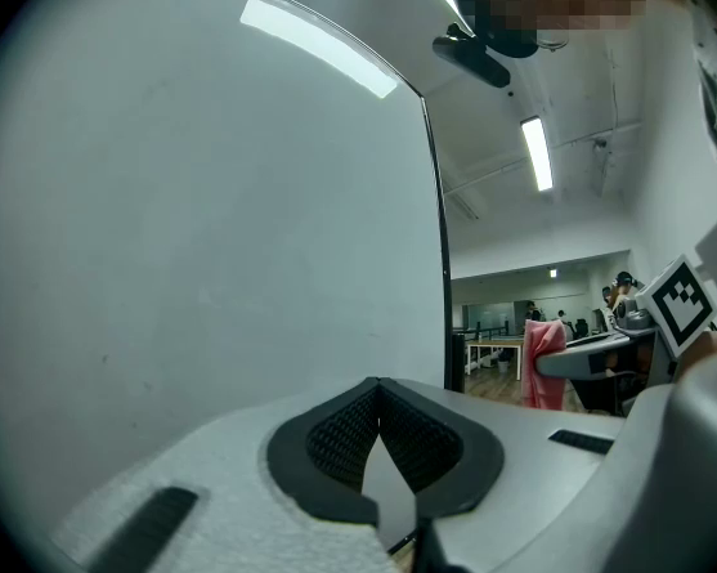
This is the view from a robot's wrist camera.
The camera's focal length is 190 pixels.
the point at (339, 202) depth from viewpoint: 17.9 cm
the point at (216, 183) depth from viewpoint: 11.2 cm
the point at (376, 150) depth from viewpoint: 22.3 cm
the point at (438, 178) depth from viewpoint: 31.1 cm
the point at (224, 139) depth from viewpoint: 11.3 cm
the point at (353, 334) depth from viewpoint: 17.4 cm
